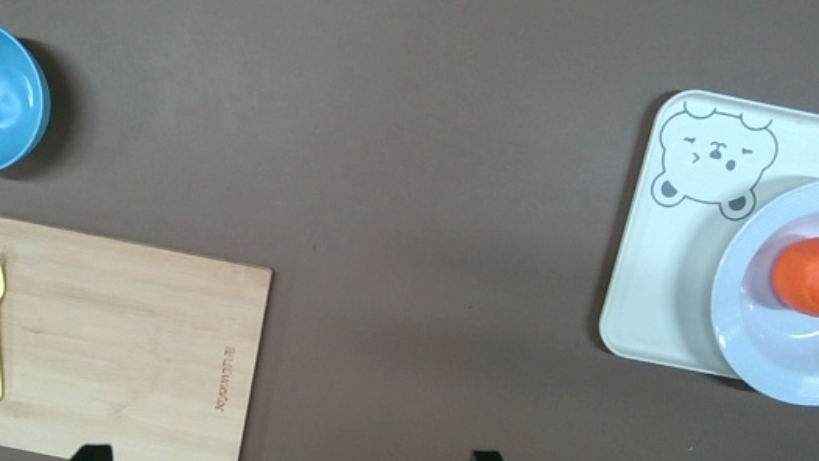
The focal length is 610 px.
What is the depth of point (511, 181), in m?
0.585
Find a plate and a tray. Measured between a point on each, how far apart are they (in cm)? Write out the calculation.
Plate: pixel (769, 343), depth ≈ 60.2 cm
Tray: pixel (724, 154), depth ≈ 57.5 cm
Offset in the image plane ≈ 19.6 cm
Depth offset = 60.2 − 57.5 = 2.7 cm
Distance = √(offset in the image plane² + depth offset²) = √(19.6² + 2.7²) = 19.8 cm
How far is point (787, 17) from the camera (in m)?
0.559
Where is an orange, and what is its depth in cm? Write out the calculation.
Location: (797, 271)
Opposite edges: (797, 242), (797, 310)
Size in the image = 310 − 242 = 68 px
True size ≈ 6.4 cm
Depth = focal length × true size / size in the image = 610 × 6.4 / 68 = 57.4 cm
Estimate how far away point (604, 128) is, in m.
0.576
